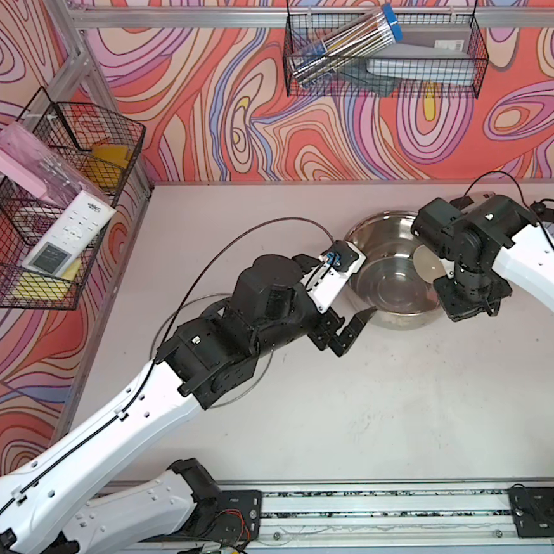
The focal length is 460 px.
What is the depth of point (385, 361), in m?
0.920
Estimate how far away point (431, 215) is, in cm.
62.4
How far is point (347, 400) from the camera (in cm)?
87.3
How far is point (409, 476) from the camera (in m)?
0.802
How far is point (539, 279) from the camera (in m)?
0.507
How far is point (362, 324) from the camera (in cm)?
60.0
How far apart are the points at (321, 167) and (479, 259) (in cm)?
73.7
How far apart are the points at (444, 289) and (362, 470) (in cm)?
36.3
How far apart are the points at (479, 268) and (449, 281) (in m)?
0.142
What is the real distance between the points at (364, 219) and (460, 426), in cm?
44.1
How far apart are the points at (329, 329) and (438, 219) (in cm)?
20.4
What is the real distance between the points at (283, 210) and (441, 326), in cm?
53.2
